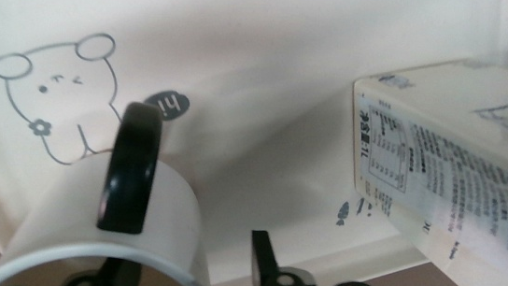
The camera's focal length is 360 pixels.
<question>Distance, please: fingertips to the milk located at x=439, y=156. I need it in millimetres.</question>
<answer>113 millimetres.</answer>
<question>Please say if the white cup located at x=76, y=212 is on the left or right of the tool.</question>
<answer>Left.</answer>
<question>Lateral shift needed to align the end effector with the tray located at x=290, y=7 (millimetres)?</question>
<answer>47 millimetres right.</answer>
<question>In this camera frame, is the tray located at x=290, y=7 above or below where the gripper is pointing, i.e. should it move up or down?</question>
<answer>Up.</answer>
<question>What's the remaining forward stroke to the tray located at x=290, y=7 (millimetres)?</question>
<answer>30 millimetres.</answer>
